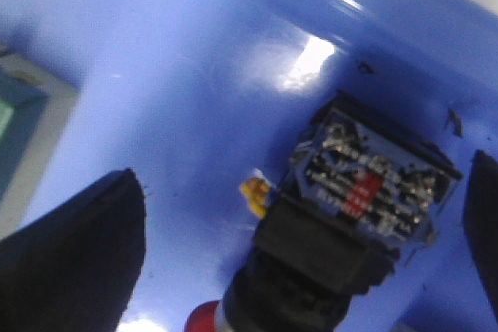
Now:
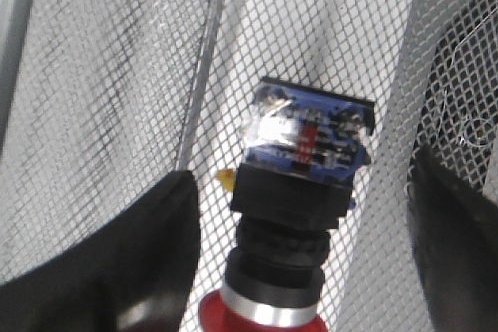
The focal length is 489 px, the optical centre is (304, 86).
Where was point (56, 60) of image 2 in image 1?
out of view
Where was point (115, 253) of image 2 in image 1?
on the gripper
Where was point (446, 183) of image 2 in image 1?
on the gripper
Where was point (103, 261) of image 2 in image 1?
on the gripper
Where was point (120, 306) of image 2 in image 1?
on the gripper
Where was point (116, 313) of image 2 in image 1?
on the gripper
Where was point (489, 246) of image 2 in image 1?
on the gripper
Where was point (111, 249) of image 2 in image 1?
on the gripper
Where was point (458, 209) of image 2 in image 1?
on the gripper
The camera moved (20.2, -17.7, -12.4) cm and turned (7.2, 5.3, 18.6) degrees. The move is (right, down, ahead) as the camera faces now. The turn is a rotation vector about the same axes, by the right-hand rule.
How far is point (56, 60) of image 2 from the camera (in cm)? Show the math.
Same point in image 1: out of view, so can't triangulate
Estimated depth ~ 24.2 cm
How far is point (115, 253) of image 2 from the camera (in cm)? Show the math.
Same point in image 1: it moves with the camera, so can't triangulate
Estimated depth ~ 7.7 cm
